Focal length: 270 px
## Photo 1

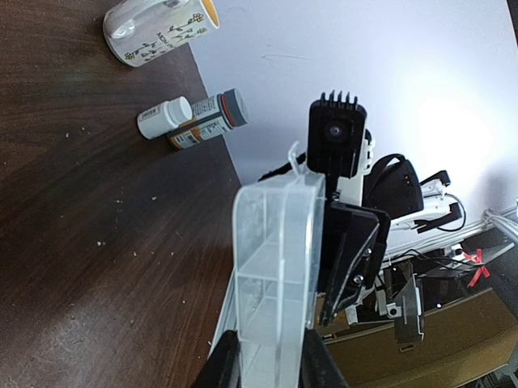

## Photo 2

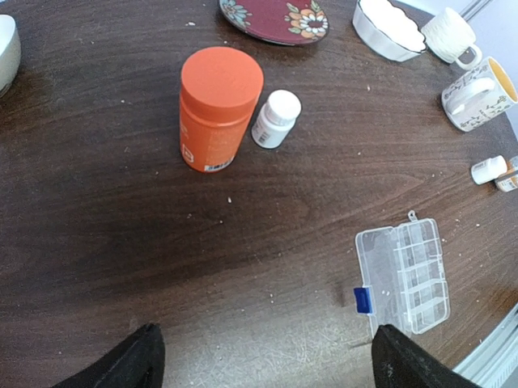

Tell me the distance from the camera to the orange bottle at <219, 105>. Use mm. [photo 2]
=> Approx. 148 mm
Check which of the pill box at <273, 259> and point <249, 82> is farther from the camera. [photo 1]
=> Point <249, 82>
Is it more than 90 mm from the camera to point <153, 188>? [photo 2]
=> Yes
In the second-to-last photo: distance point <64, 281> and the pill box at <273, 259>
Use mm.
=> Approx. 156 mm
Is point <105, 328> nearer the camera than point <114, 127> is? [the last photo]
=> Yes
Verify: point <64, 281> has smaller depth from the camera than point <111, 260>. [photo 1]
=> Yes
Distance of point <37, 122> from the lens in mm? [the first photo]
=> Approx. 143 mm
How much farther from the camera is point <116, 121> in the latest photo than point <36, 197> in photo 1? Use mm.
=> 99 mm
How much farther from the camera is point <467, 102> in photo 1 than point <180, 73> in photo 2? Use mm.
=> 325 mm
